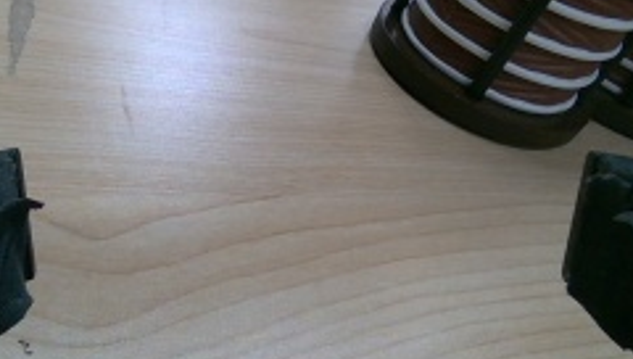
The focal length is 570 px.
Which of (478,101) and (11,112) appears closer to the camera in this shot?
(11,112)

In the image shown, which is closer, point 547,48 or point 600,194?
point 600,194

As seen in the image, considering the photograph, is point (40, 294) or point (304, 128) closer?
point (40, 294)

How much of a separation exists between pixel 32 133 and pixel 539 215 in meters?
0.182

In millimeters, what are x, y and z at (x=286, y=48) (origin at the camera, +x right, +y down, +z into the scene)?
(-14, -57, 248)

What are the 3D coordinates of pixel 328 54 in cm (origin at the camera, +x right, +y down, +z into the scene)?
(0.5, -5.6, 25.7)

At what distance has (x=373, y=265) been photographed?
0.176 meters

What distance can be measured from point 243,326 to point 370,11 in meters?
0.209

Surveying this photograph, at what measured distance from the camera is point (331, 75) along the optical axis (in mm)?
246

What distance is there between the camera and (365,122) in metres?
0.229

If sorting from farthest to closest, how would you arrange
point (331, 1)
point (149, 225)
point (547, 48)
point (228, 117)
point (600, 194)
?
1. point (331, 1)
2. point (547, 48)
3. point (228, 117)
4. point (149, 225)
5. point (600, 194)

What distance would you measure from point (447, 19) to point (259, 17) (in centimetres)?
8.1

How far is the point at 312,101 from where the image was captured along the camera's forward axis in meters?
0.226

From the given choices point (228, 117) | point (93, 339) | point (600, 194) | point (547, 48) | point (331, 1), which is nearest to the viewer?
point (600, 194)

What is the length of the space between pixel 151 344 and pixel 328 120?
0.117m

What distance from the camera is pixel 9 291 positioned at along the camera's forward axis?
0.080 m

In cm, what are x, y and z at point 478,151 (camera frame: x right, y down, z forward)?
(6.5, -1.2, 24.5)

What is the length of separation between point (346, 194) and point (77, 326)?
3.87 inches

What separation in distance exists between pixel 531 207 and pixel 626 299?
0.478 ft

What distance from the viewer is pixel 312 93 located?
22.9cm

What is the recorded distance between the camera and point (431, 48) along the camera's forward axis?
253 millimetres

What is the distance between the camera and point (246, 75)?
0.731 feet

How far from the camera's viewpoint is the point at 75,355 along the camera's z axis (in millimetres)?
121
